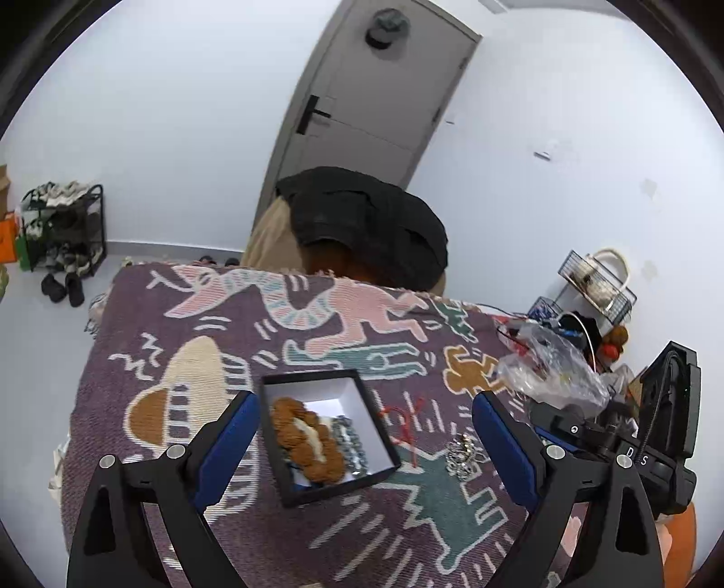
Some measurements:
Question: Find the distance between point (221, 216) and the camera. No need to be exact.
Answer: Looks like 1423 mm.

Question: Point (432, 158) or point (492, 431): which one is nearer the camera?
Answer: Point (492, 431), by the look of it.

Question: How far does point (340, 402) sit from point (432, 158)? No need to be exact.
Answer: 1639 mm or so.

Question: Please estimate how far point (276, 259) lies from point (446, 190). No need to be exact.
Answer: Around 1184 mm, point to point.

Question: distance from camera to point (129, 288)? No need to be exact.
Answer: About 286 mm from the camera.

Question: I want to know how far point (446, 190) is from the camera. No need to be exact.
Answer: Roughly 1386 mm.

Question: does the camera sit more than 300 mm from point (276, 259)
Answer: Yep.

Question: Find the distance between point (340, 402) and the camera. No need to be exact.
Answer: Roughly 316 mm from the viewpoint.

